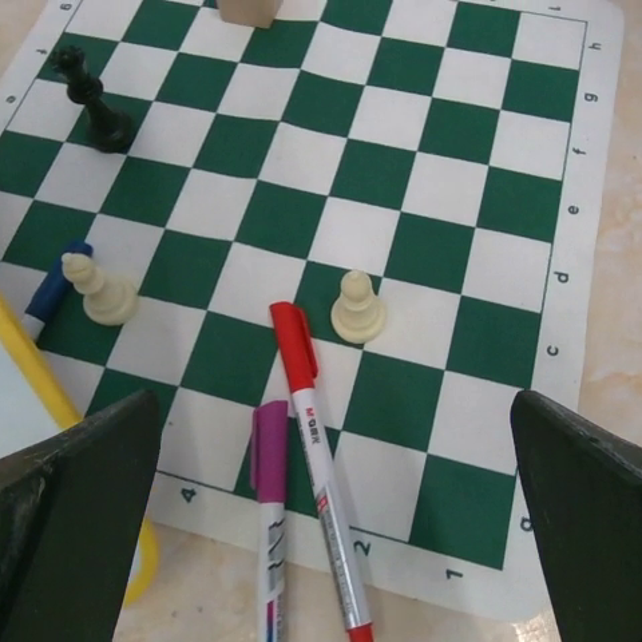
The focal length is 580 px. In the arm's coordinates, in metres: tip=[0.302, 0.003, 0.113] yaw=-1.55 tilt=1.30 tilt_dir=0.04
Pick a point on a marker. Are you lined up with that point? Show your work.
Marker: pixel (292, 331)
Where the gripper would land, going straight down: (356, 474)
Gap right in the picture ≈ -0.028 m
Gap up in the picture ≈ 0.060 m
Picture right, in the arm's axes = (cos(yaw), sin(yaw)) = (cos(-1.55), sin(-1.55)) = (0.021, -1.000)
Picture up, in the arm's axes = (-sin(yaw), cos(yaw)) = (1.000, 0.021)
Move = gap right × picture right + gap up × picture up = -0.028 × (0.021, -1.000) + 0.060 × (1.000, 0.021) = (0.059, 0.029) m
Target = tip + move = (0.302, 0.003) + (0.059, 0.029) = (0.361, 0.032) m
Distance to move = √(0.059² + 0.029²) = 0.066 m
Lined up (within 0.02 m)? 0.066 ≥ 0.02, so no
